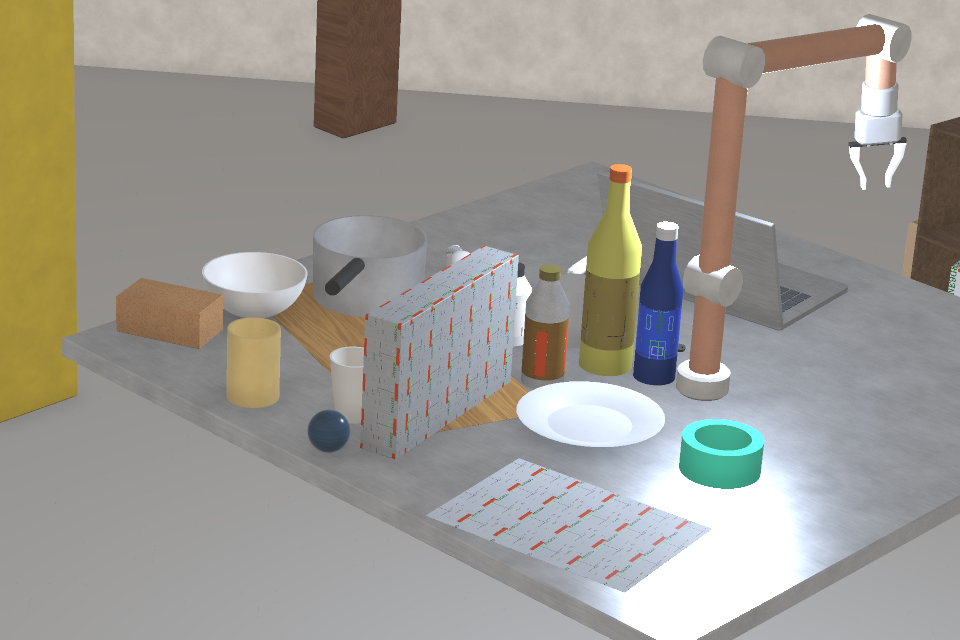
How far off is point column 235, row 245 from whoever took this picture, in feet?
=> around 19.1 feet
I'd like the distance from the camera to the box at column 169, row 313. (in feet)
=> around 12.0 feet
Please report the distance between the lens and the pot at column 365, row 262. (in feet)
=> around 12.4 feet
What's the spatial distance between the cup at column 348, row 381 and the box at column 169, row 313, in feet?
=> around 1.2 feet
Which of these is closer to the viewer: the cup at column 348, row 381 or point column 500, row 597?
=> the cup at column 348, row 381
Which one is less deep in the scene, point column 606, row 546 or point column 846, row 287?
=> point column 606, row 546
